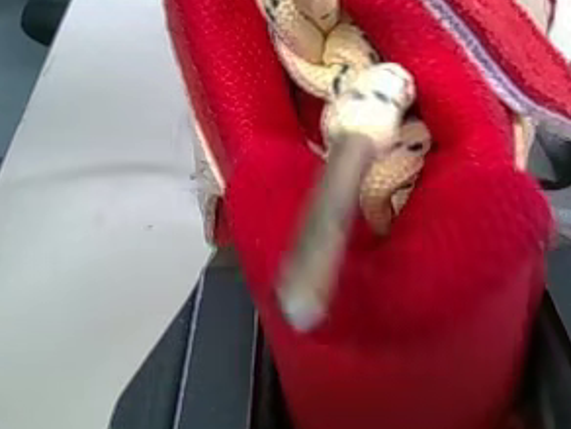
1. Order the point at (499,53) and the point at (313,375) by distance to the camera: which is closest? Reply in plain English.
For the point at (499,53) versus the point at (313,375), closer to the camera is the point at (313,375).
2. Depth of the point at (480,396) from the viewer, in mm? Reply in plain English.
The distance from the camera to the point at (480,396) is 67 millimeters.
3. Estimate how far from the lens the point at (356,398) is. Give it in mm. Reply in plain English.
Along the camera's viewing axis, the point at (356,398) is 64 millimeters out.
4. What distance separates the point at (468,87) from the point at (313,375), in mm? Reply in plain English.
As the crow flies, the point at (468,87) to the point at (313,375) is 29 millimeters.
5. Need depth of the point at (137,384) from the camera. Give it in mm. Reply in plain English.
The point at (137,384) sits 70 millimeters from the camera.
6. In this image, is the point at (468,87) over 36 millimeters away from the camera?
yes
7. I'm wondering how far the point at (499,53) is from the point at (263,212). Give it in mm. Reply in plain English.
The estimated distance from the point at (499,53) to the point at (263,212) is 37 millimeters.
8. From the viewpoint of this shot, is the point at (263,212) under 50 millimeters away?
no
